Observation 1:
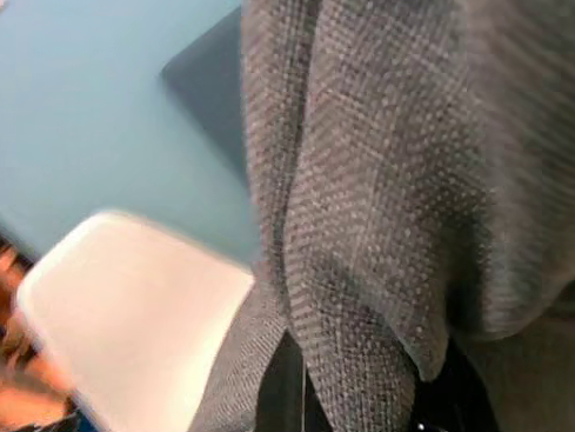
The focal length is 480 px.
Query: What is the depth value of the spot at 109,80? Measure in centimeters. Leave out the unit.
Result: 83.4
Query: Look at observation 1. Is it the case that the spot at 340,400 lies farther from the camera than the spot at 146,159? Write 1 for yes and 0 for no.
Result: 0
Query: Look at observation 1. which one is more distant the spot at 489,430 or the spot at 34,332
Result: spot at 34,332
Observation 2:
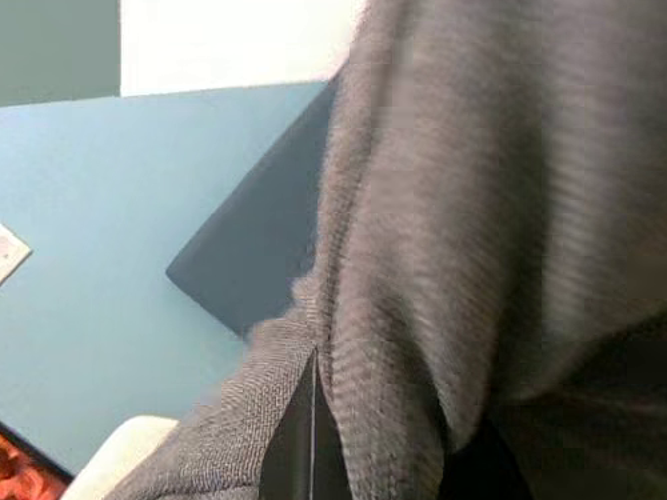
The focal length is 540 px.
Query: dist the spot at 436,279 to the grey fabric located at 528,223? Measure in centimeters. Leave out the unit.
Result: 1.2
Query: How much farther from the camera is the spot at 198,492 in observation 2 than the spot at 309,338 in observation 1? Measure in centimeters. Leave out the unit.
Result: 3.6
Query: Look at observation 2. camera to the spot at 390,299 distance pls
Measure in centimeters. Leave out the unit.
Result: 6.3
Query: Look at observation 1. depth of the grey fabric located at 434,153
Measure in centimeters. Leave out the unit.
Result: 5.7
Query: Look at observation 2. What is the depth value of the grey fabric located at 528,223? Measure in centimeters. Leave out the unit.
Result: 6.1
